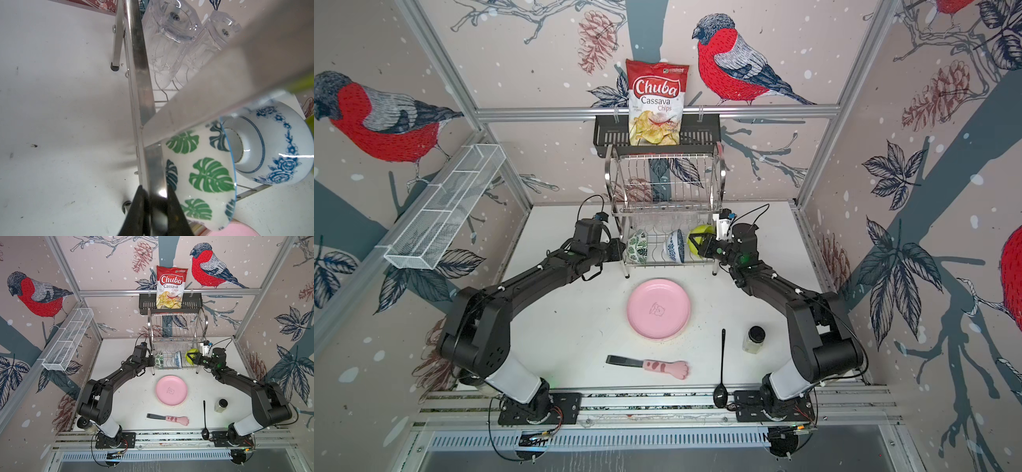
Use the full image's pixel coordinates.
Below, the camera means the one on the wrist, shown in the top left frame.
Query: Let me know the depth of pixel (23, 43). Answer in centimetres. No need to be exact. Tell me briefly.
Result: The depth of pixel (23, 43) is 21 centimeters.
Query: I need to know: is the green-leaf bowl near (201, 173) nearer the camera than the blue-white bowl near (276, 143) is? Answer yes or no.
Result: Yes
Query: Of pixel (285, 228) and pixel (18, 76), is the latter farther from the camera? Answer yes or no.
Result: No
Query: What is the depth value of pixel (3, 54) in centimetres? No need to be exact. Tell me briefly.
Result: Pixel (3, 54) lies at roughly 19 centimeters from the camera.
